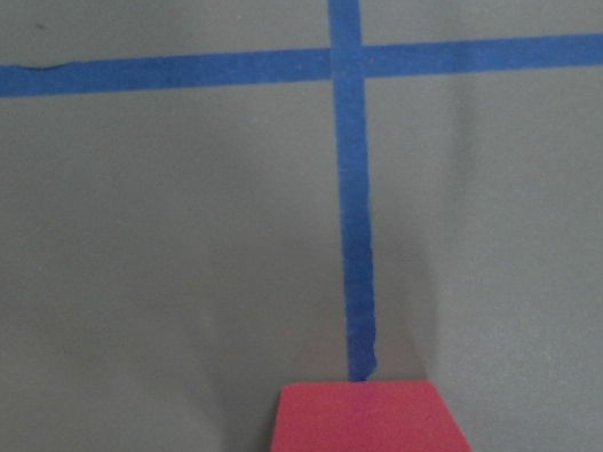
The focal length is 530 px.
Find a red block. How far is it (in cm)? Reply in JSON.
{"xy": [365, 433], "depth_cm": 14.4}
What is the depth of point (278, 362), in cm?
17.8
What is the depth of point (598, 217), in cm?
17.3
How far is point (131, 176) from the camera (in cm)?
17.1
